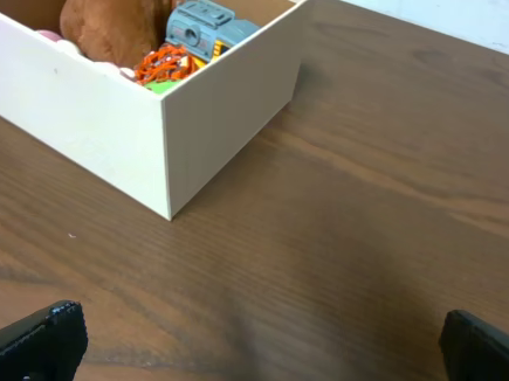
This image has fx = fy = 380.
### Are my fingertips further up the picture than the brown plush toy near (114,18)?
no

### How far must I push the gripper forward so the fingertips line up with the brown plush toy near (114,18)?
250mm

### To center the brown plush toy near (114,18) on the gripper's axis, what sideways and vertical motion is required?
left by 114mm, up by 76mm

